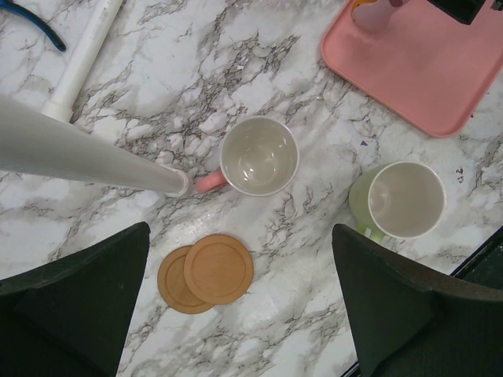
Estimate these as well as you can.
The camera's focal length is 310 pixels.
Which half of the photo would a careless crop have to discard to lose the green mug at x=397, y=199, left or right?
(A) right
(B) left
A

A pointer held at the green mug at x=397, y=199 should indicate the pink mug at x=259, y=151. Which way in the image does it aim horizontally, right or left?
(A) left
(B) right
A

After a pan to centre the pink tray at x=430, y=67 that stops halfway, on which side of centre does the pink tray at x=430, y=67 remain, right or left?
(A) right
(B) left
A

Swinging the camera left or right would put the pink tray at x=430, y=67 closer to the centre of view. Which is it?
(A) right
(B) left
A

